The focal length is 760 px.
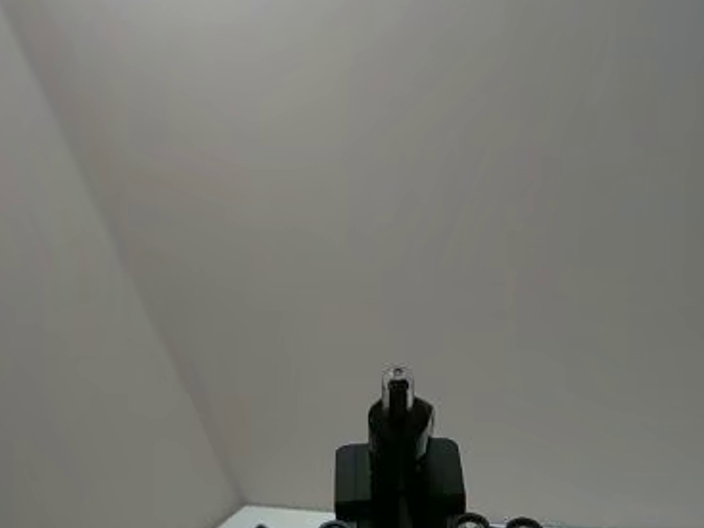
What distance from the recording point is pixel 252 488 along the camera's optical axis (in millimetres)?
1071

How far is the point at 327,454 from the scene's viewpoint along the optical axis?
91.4cm

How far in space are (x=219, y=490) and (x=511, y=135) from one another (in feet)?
2.074

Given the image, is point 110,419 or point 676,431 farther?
point 110,419

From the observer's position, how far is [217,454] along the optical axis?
104.0 centimetres

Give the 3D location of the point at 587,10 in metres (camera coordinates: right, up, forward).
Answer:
(0.157, 0.169, 0.491)

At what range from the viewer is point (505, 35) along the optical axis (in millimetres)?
535

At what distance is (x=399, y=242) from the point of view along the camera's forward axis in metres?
0.688

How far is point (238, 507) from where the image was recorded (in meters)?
1.033

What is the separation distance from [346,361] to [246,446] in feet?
0.975

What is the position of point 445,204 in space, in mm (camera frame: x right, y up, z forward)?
(80, 50, 636)

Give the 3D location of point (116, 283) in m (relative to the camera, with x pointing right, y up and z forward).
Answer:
(-0.279, -0.022, 0.905)

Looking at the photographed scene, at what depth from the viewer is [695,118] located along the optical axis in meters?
0.476

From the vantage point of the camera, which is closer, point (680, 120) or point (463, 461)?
point (680, 120)

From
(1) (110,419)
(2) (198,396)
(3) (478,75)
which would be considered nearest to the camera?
(3) (478,75)

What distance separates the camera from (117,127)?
89.3 centimetres

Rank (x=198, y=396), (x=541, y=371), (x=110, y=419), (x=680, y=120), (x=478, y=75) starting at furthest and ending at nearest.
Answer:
1. (x=198, y=396)
2. (x=110, y=419)
3. (x=541, y=371)
4. (x=478, y=75)
5. (x=680, y=120)

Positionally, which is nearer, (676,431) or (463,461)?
(676,431)

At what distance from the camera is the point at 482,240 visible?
0.630 m

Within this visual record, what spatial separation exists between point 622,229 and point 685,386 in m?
0.133

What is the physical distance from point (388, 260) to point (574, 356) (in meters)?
0.190

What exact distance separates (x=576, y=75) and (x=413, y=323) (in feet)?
0.969

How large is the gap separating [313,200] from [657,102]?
1.127 feet
